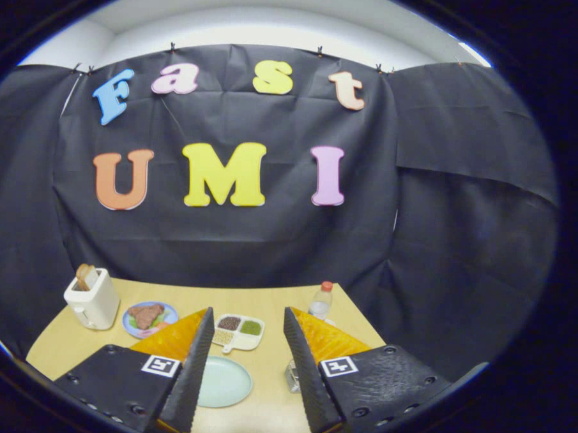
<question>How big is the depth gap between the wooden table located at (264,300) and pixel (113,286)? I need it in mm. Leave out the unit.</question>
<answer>253</answer>
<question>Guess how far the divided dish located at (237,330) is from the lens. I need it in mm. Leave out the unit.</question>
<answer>526</answer>
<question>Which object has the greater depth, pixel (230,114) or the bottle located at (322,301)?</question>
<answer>pixel (230,114)</answer>
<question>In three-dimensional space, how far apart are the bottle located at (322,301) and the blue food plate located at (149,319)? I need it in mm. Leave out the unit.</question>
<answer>538</answer>
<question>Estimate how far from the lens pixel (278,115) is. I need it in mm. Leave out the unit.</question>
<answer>786</answer>
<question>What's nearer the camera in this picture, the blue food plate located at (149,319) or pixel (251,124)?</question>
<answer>blue food plate located at (149,319)</answer>
